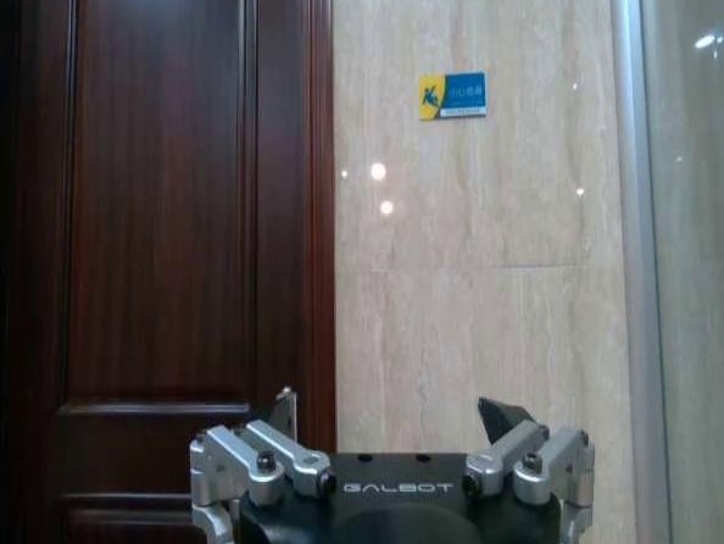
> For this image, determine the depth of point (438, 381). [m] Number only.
0.685
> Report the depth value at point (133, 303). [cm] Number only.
85.5
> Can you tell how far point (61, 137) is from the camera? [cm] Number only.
89.9
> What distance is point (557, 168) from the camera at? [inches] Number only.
27.4
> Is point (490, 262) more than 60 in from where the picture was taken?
nope
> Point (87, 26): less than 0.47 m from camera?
nope
